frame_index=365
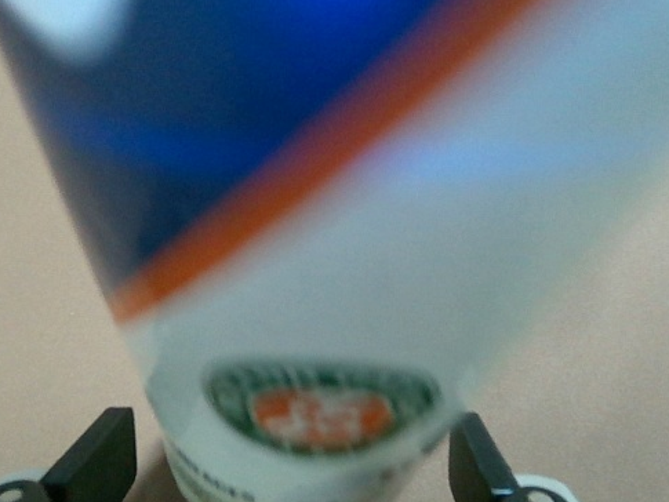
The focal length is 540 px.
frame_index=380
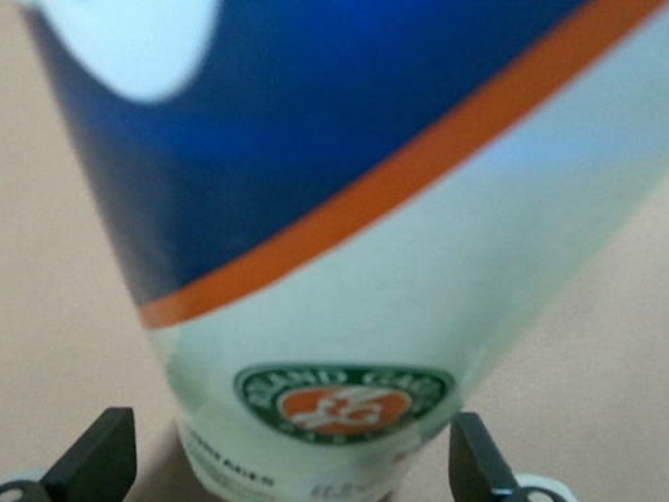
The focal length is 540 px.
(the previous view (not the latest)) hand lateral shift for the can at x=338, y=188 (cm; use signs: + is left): -1.2
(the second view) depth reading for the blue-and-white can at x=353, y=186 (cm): 9.4
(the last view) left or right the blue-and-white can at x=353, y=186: right
